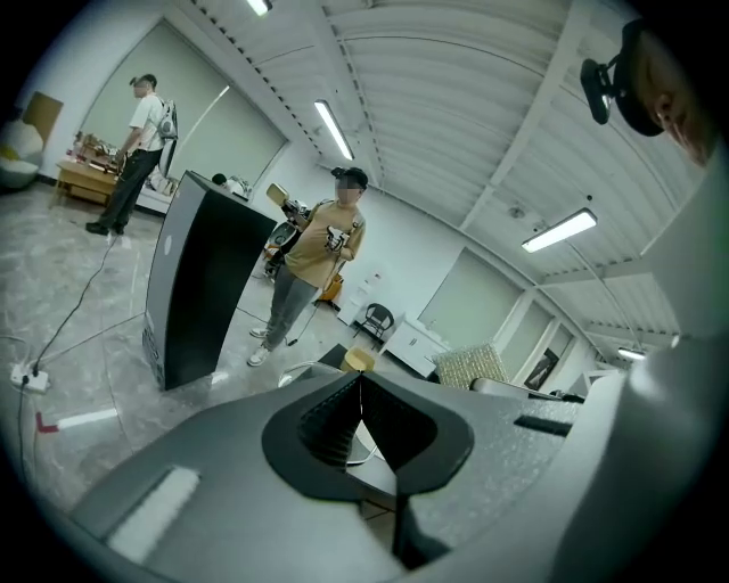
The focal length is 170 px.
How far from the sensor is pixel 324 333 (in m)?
2.508

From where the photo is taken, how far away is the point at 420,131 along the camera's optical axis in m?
1.716

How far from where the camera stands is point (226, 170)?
2.539 meters

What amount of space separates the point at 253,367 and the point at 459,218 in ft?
13.084

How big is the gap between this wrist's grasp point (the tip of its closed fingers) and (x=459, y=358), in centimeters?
16.8

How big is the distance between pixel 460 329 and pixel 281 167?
17.823 ft

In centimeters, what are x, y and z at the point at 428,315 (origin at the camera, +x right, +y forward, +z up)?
(132.8, 331.0, -58.1)

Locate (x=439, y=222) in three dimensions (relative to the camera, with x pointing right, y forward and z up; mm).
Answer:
(1615, 3345, 1378)

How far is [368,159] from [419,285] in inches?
103.88

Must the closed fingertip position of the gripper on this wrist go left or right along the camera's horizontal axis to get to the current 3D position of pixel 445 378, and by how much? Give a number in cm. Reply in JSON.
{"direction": "right", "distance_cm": 10.4}

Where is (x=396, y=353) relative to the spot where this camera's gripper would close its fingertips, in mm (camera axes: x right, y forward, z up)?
(598, 2809, -1134)

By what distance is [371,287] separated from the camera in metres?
3.367

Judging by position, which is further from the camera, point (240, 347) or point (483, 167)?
point (483, 167)

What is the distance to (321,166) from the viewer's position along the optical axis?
413.6 cm

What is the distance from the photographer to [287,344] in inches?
68.09

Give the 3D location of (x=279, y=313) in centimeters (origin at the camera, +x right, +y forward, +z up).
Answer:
(-68.9, 132.8, -21.9)

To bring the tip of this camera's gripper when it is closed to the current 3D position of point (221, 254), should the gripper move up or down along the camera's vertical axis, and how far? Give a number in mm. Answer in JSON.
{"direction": "up", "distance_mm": 188}

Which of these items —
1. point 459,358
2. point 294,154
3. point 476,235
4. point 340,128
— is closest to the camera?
point 459,358

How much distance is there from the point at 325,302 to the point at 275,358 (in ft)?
7.858

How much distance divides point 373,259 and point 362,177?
259.7 centimetres

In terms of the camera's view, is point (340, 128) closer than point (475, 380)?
No

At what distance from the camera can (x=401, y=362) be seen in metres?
3.129

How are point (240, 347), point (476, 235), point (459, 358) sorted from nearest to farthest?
point (459, 358)
point (240, 347)
point (476, 235)

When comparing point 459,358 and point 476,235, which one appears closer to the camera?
point 459,358

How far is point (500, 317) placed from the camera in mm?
2964

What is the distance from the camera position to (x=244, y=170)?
9.386ft

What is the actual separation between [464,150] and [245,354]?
10.502 feet
